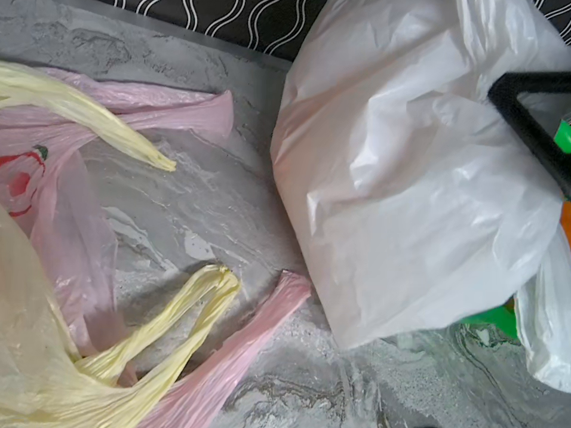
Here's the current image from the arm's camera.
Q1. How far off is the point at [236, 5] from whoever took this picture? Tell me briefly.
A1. In camera coordinates, the point at [236, 5] has a depth of 45.5 cm.

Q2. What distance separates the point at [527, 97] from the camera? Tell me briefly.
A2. The camera sees the point at [527, 97] at a depth of 26.0 cm.

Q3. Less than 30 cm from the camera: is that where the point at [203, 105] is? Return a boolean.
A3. False

